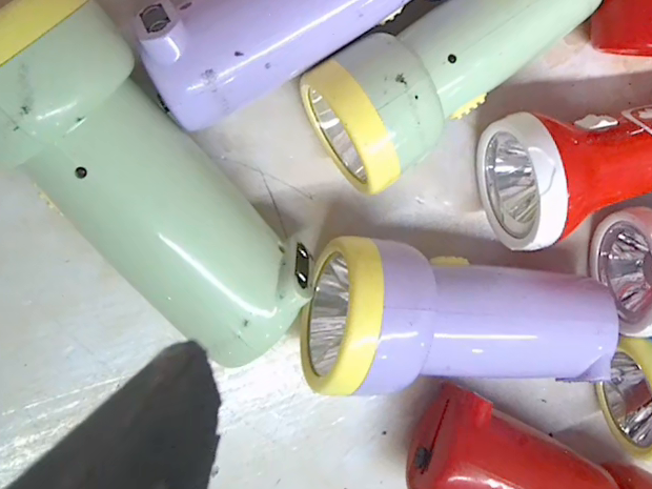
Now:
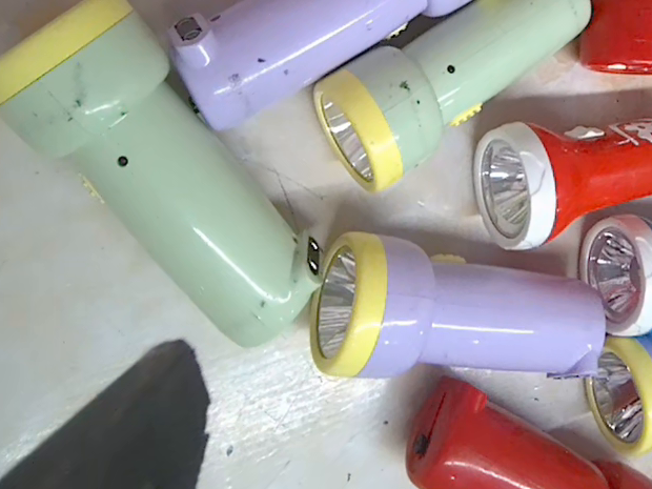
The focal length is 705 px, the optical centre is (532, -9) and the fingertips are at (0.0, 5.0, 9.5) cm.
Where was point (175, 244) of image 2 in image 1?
[144, 259]
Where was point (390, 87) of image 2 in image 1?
[385, 82]
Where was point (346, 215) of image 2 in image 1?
[338, 215]
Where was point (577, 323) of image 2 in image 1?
[589, 325]
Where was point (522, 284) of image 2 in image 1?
[530, 286]
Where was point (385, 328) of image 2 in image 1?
[383, 343]
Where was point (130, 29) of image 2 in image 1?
[88, 21]
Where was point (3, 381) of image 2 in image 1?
out of view
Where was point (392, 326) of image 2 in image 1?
[391, 340]
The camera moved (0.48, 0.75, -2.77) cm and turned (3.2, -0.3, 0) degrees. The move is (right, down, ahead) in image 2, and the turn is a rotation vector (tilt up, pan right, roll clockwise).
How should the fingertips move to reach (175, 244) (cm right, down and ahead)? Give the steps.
Same point in image 1: (144, 259)
Lens distortion: small
Corrected for the turn = (144, 259) rotated by (-3.2, 0.3, 0) degrees = (140, 304)
Parallax in y = 304 − 244 = 60 px
Pixels from centre = 304 − (-9) = 313 px
Depth = (focal length × move down − pixels from centre × move ahead) / parallax = (705 × 0.75 − 313 × (-2.77)) / 60 = (528.75 − (-867.01)) / 60 = 1395.76 / 60 = 23.3 cm
Right of the camera ≈ -11.9 cm
Down from the camera ≈ 7.8 cm
From the fingertips = (right, down, depth) − fingertips = (-11.9, 7.8, 23.3) − (0.0, 5.0, 9.5) = (-11.9, 2.8, 13.8) cm
Is that point where the fingertips would close? no
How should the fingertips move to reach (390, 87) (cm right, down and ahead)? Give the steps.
Same point in image 1: (385, 82)
Lens distortion: small
Corrected for the turn = (385, 82) rotated by (-3.2, 0.3, 0) degrees = (388, 122)
Parallax in y = 122 − 87 = 35 px
Pixels from centre = 122 − (-9) = 131 px
Depth = (focal length × move down − pixels from centre × move ahead) / parallax = (705 × 0.75 − 131 × (-2.77)) / 35 = (528.75 − (-362.87)) / 35 = 891.62 / 35 = 25.5 cm
Right of the camera ≈ -5.1 cm
Down from the camera ≈ 3.3 cm
From the fingertips = (right, down, depth) − fingertips = (-5.1, 3.3, 25.5) − (0.0, 5.0, 9.5) = (-5.1, -1.7, 16.0) cm
Is that point where the fingertips would close? no
